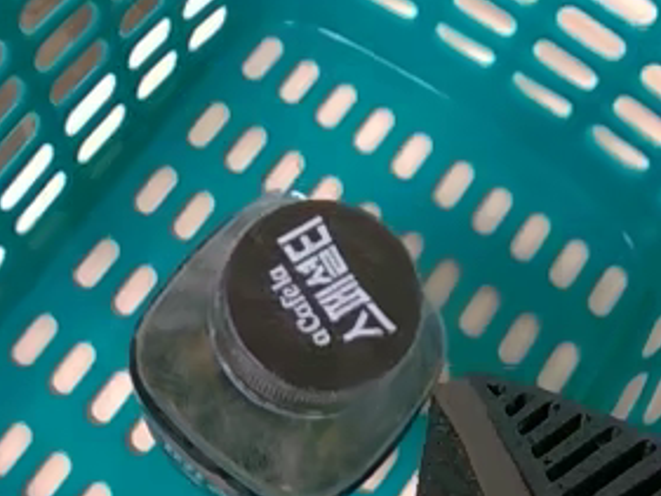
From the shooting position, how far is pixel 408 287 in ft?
0.587

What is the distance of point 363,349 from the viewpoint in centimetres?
17.3

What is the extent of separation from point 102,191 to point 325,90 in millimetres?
100

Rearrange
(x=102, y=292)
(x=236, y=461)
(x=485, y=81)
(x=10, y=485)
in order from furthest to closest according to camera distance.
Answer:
1. (x=485, y=81)
2. (x=102, y=292)
3. (x=10, y=485)
4. (x=236, y=461)

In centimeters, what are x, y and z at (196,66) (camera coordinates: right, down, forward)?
(-5.3, -7.0, 35.9)

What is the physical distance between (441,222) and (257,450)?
18.9 centimetres

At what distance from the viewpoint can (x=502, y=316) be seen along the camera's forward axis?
0.361 metres

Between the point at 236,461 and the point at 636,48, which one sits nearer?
the point at 236,461

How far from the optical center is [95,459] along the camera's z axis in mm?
315

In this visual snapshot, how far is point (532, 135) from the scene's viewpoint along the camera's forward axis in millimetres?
376

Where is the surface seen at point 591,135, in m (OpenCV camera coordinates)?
(0.094, -0.041, 0.361)

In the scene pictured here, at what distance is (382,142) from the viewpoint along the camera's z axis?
1.229 ft

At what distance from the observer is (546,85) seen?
357mm

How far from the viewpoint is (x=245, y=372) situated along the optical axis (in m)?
0.175

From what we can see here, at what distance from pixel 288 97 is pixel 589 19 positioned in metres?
0.114

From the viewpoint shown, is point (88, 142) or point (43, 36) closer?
point (43, 36)

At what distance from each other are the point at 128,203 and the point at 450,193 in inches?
4.96

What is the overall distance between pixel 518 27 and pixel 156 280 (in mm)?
158

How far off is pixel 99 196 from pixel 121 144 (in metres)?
0.022

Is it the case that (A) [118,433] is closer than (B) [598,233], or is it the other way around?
(A) [118,433]

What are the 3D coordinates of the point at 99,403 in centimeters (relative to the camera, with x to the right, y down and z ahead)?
(-8.3, 5.6, 32.2)

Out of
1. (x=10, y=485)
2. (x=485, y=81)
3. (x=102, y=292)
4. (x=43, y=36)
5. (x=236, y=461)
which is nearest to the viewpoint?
(x=236, y=461)

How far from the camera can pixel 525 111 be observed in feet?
1.212
